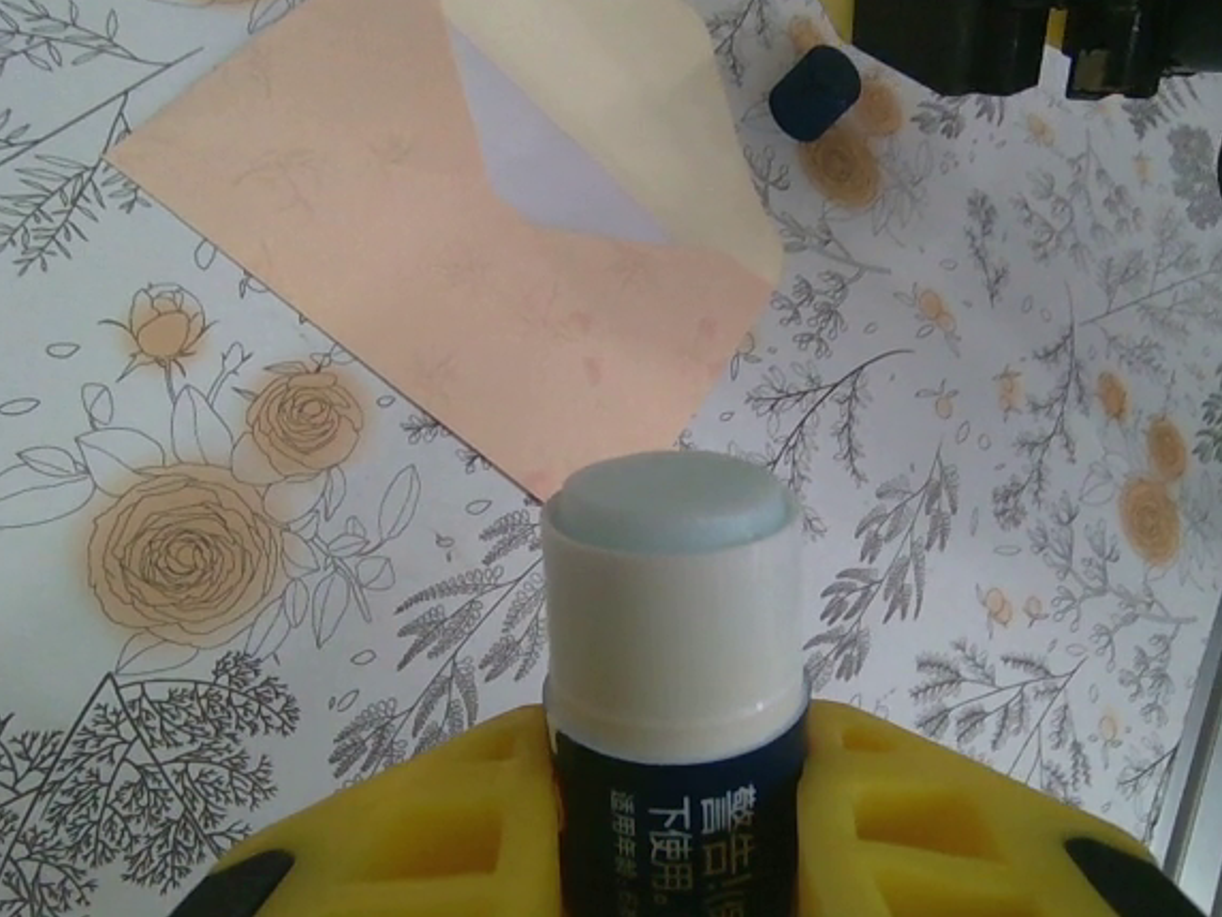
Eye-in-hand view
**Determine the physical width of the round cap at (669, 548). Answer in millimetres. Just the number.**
22

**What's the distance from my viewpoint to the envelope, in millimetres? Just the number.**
246

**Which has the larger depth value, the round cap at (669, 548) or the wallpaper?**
wallpaper

